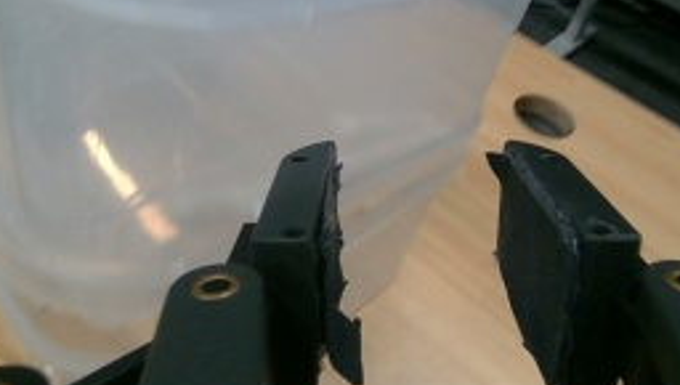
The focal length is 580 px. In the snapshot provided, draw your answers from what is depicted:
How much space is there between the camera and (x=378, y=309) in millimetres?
304

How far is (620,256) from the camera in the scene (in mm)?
71

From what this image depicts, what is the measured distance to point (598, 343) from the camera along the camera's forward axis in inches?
2.98

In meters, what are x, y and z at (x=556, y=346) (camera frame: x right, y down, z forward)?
(0.029, 0.021, 0.078)

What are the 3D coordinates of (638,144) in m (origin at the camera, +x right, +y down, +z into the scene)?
(0.230, -0.037, 0.429)

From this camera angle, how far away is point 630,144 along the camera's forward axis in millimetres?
427

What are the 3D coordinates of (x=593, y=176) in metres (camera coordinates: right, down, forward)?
(0.179, -0.011, 0.397)

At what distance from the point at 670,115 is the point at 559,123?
1395mm

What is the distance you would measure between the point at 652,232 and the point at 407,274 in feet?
0.580

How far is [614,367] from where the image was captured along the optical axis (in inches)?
3.02

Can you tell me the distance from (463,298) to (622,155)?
0.194 metres

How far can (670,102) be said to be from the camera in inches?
63.77

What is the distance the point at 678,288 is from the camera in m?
0.066

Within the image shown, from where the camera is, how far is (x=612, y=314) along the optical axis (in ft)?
0.242

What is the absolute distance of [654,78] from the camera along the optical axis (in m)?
1.688
